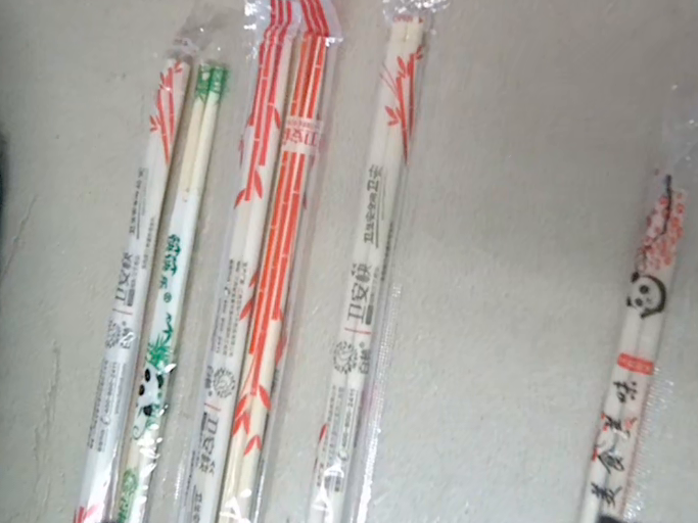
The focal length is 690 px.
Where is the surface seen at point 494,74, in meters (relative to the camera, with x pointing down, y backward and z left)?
(-0.057, -0.219, -0.047)

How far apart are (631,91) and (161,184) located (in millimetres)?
168

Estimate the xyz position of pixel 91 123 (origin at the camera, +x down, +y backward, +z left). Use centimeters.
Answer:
(-5.4, -28.2, 10.6)

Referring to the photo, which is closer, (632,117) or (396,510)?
(632,117)

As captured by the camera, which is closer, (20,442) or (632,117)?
(632,117)

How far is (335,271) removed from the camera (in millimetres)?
238

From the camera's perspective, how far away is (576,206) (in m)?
0.208

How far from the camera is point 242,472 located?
9.73 inches

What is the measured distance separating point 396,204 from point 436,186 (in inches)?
0.59

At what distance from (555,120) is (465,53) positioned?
0.036m

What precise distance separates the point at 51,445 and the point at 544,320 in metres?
0.199

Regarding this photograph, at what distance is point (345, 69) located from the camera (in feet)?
0.783

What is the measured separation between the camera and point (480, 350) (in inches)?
8.62

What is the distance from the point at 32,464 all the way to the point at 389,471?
0.153 metres

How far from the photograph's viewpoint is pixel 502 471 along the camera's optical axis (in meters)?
0.215

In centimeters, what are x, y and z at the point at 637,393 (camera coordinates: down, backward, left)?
(3.4, -19.7, -8.2)

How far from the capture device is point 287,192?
0.795 feet

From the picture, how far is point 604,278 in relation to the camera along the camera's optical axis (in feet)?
0.672

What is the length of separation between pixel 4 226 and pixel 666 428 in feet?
0.867

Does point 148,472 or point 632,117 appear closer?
point 632,117

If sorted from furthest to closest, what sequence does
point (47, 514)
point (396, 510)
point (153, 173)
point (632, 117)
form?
point (47, 514) > point (153, 173) > point (396, 510) > point (632, 117)

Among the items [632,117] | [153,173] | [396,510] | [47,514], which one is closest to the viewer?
[632,117]

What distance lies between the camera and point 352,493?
0.232 metres
